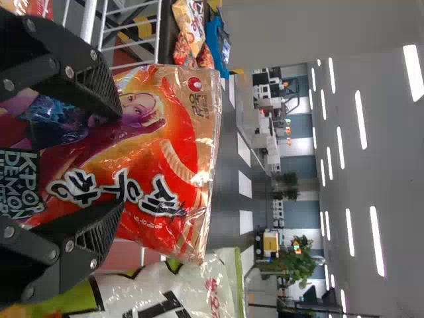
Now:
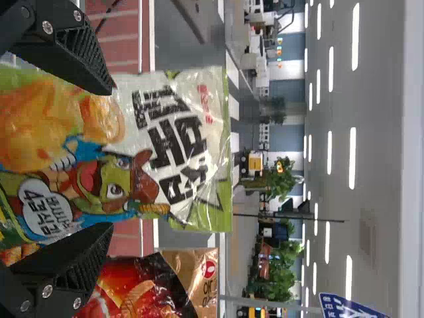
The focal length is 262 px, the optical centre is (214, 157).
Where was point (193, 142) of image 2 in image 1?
out of view
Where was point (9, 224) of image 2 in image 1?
out of view
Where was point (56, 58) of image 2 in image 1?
on the gripper
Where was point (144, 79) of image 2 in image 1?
[141, 286]
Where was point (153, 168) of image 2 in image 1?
out of view
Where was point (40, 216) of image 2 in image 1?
out of view
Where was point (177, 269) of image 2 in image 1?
out of view
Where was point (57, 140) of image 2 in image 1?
out of view
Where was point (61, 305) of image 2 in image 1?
on the gripper
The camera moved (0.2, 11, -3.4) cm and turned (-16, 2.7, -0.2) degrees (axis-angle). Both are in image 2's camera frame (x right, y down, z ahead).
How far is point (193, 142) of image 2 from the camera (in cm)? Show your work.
Match in image 1: out of view, so can't triangulate
Estimated depth ~ 23.5 cm
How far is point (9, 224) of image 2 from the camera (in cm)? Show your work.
Match in image 1: out of view, so can't triangulate
Estimated depth ~ 19.0 cm
